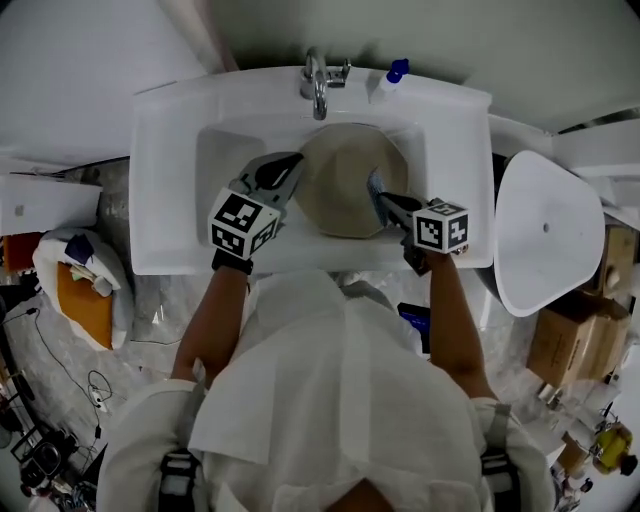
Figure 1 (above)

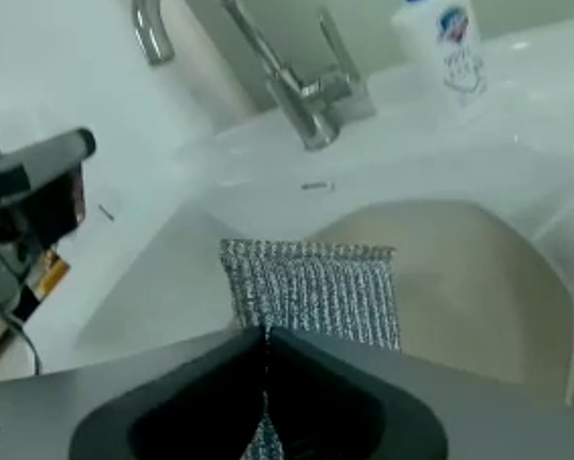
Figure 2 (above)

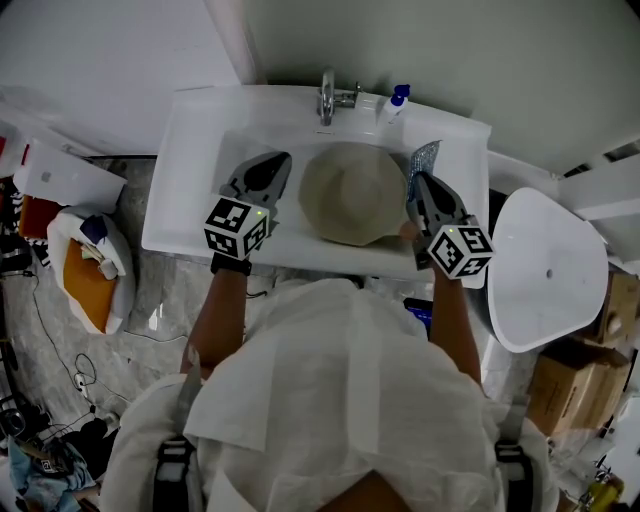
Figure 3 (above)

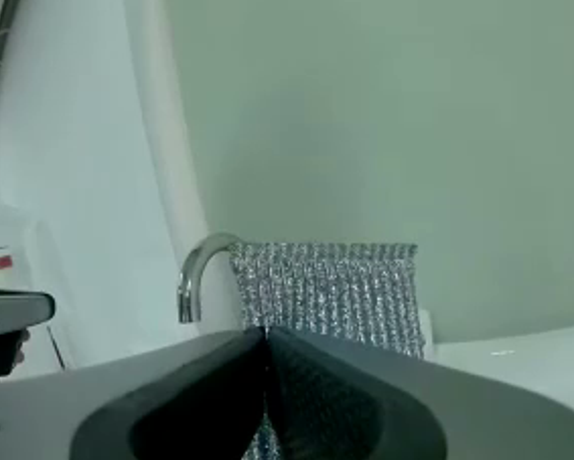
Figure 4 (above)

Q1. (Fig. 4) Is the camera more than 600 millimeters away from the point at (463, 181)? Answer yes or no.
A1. no

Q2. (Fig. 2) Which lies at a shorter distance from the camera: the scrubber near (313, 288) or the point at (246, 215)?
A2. the scrubber near (313, 288)

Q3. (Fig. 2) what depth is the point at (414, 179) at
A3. 286 millimeters

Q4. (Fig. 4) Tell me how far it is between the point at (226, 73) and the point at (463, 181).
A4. 468 millimeters

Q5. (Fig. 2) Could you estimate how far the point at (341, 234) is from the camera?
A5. 377 millimeters

